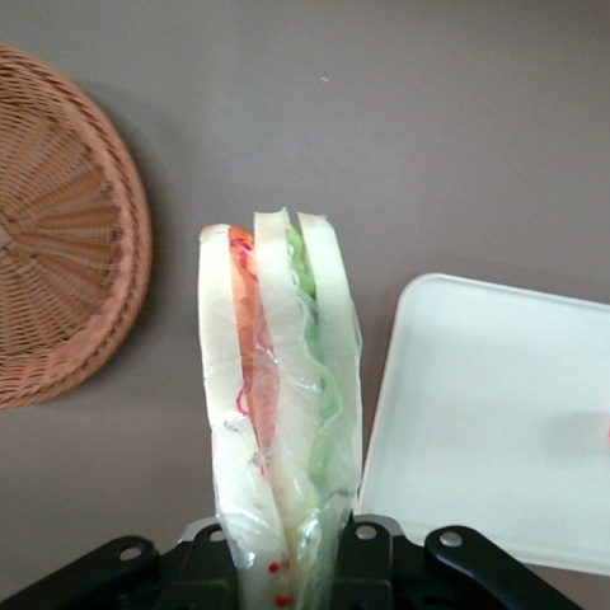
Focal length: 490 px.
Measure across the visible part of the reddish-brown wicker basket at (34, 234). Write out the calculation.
Actual size ≈ 26.9 cm
Edges: (34, 57), (34, 402)
Apparent size = 402 - 57 = 345 px
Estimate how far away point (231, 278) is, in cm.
15.4
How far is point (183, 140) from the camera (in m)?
0.428
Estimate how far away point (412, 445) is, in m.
0.474
